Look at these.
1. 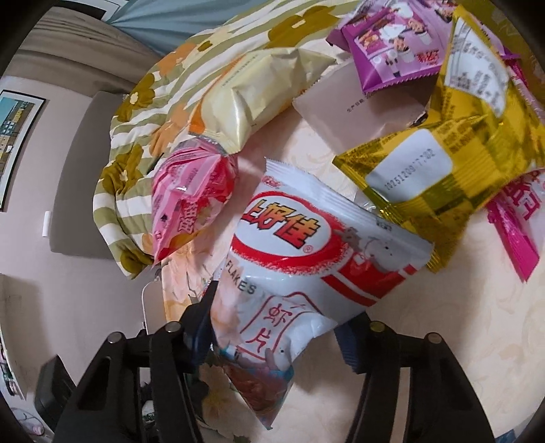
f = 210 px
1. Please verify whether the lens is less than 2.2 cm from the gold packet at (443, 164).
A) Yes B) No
B
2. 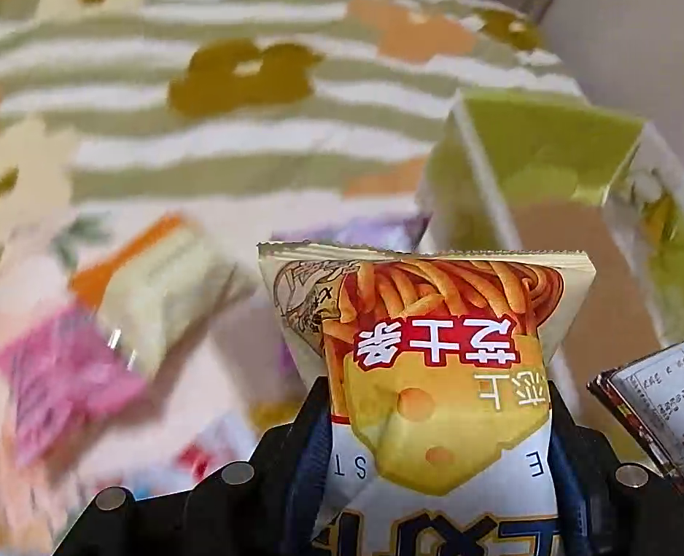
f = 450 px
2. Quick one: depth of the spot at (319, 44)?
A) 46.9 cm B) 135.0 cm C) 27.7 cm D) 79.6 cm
D
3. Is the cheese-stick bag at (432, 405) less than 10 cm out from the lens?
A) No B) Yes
B
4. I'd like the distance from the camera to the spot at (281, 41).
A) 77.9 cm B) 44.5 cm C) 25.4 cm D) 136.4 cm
A
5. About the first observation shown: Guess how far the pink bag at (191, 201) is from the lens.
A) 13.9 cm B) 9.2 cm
A
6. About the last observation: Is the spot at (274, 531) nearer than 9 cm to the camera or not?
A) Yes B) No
A
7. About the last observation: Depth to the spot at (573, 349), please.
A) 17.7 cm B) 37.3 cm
B
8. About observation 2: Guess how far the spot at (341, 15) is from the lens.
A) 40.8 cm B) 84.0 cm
B
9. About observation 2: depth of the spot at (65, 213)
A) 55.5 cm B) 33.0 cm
A
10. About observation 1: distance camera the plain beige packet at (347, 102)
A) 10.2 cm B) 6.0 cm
A
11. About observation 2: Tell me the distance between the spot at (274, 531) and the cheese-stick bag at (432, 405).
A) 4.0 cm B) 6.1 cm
A
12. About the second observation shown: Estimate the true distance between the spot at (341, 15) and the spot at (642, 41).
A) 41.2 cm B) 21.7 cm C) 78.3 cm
C
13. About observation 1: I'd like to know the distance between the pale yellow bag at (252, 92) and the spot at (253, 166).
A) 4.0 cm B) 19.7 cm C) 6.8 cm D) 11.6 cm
C
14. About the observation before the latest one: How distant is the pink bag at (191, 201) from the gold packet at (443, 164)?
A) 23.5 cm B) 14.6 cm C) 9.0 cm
B
